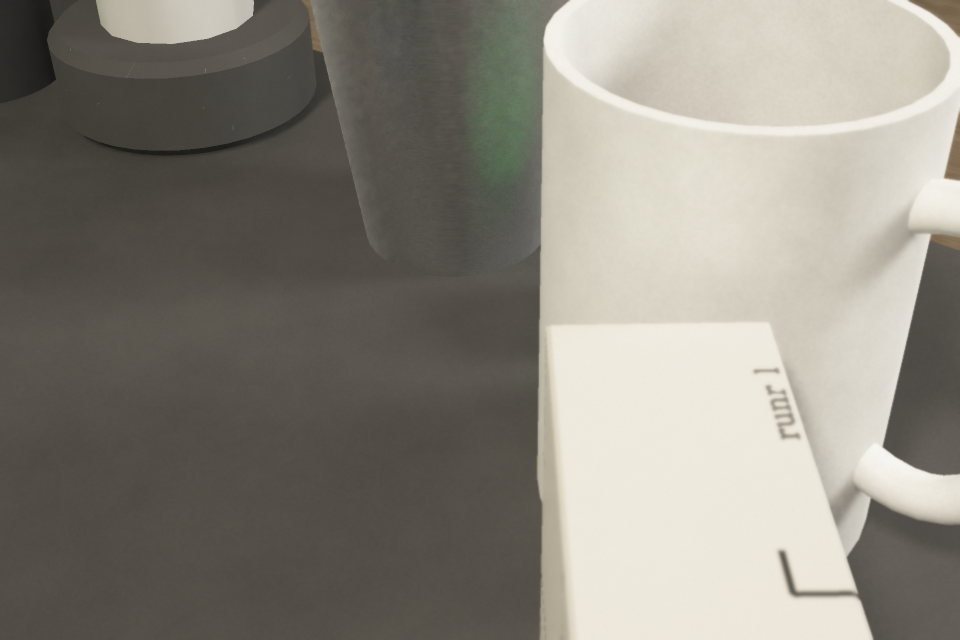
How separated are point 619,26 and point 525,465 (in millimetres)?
108

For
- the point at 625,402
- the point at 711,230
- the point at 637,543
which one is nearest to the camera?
the point at 637,543

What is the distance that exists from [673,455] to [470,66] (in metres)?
0.167

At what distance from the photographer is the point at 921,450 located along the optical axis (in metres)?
0.307

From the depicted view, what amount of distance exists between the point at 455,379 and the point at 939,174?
0.476ft

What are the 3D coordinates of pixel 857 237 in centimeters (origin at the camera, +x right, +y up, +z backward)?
(6.6, 1.4, -21.8)

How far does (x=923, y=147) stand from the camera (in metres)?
0.215

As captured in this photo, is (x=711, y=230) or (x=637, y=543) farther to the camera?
(x=711, y=230)

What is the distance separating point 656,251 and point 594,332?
0.023 m

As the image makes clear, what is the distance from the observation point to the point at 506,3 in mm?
314

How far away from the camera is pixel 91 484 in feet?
0.990

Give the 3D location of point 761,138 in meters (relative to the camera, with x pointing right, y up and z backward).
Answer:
(0.046, 0.030, -0.204)

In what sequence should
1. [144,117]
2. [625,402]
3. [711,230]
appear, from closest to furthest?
1. [625,402]
2. [711,230]
3. [144,117]

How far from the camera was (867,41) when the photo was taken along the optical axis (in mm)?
258

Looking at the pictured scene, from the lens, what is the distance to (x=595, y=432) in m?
0.188

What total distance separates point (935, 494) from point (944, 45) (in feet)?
0.288

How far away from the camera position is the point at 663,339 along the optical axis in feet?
0.679

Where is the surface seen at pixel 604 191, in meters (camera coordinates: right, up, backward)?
(0.022, 0.023, -0.224)

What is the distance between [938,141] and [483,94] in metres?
0.140

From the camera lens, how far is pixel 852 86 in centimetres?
26.5

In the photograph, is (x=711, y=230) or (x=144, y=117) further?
(x=144, y=117)

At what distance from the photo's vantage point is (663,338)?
0.680ft
